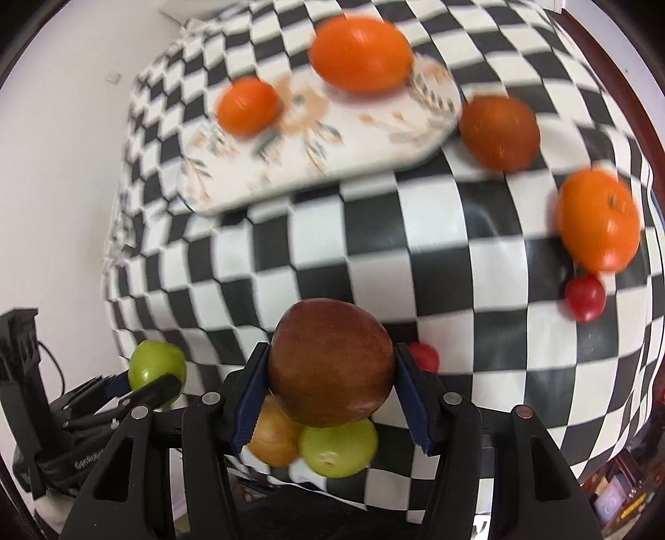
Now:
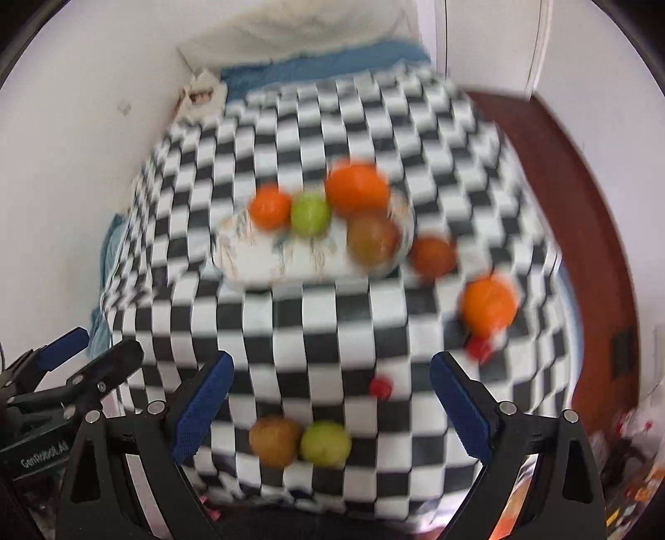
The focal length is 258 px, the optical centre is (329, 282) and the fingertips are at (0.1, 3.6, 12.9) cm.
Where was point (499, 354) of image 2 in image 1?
[610, 308]
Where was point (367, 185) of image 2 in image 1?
[374, 42]
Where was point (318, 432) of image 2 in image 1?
[317, 434]
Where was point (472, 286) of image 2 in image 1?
[572, 181]
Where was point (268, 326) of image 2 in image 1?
[246, 263]
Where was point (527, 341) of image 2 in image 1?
[642, 289]
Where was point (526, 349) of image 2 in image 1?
[641, 302]
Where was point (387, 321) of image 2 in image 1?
[431, 239]
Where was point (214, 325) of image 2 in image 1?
[184, 273]
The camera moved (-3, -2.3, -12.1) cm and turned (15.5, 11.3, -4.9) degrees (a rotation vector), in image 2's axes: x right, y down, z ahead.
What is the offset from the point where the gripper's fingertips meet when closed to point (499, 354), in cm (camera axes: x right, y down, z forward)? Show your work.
In image 1: (610, 308)
Lens distortion: too large to triangulate
Depth ~ 23.5 cm
Right of the camera ~ 19.2 cm
Down from the camera ~ 8.1 cm
From the fingertips = (right, down, depth) - fingertips = (19.2, 8.1, 23.5) - (0.1, 3.6, 12.9) = (19.1, 4.5, 10.6) cm
Between the fingers? no
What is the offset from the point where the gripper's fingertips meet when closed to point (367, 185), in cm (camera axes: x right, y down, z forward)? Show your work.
In image 1: (374, 42)
Lens distortion: too large to triangulate
Depth ~ 28.7 cm
Right of the camera ~ 4.5 cm
Down from the camera ~ -11.4 cm
From the fingertips = (right, down, depth) - fingertips = (4.5, -11.4, 28.7) - (0.1, 3.6, 12.9) = (4.4, -15.0, 15.8) cm
Between the fingers? no
